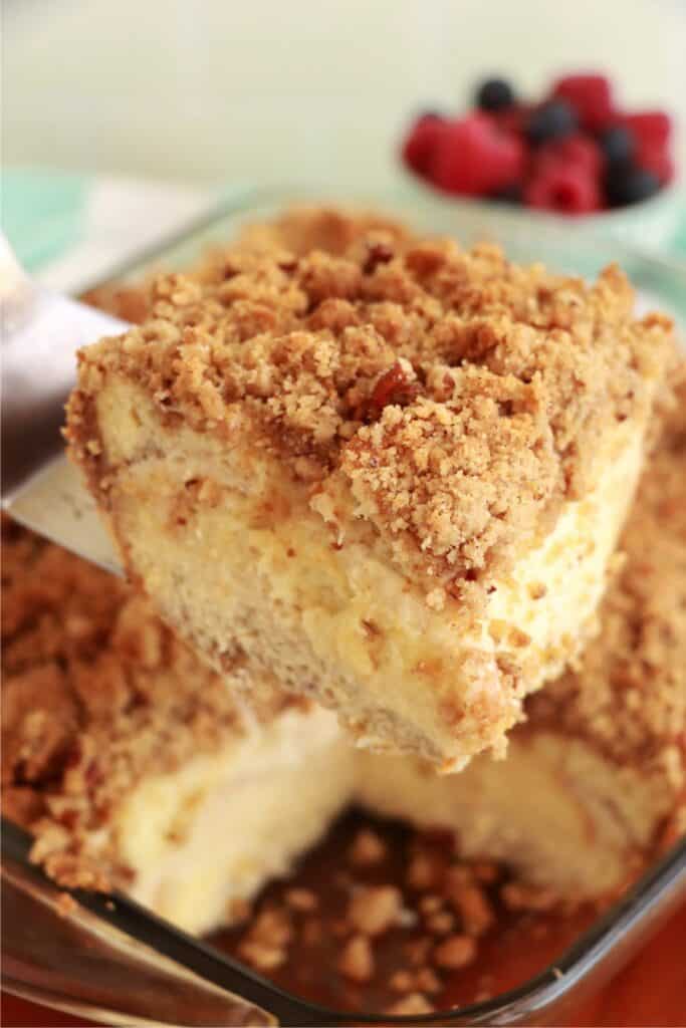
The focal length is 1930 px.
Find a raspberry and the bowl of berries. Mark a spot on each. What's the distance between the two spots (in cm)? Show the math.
Raspberry: pixel (476, 158), depth ≈ 55.3 cm
Bowl of berries: pixel (552, 158), depth ≈ 55.8 cm
Gap in the image plane ≈ 2.2 cm
Depth gap = 55.8 - 55.3 = 0.5 cm
Distance = sqrt(gap in the image plane^2 + depth gap^2) = sqrt(2.2^2 + 0.5^2) = 2.3 cm
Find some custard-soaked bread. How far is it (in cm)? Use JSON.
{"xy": [377, 467], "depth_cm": 32.2}
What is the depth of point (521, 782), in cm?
42.2
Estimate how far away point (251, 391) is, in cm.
33.6
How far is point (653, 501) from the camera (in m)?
0.430
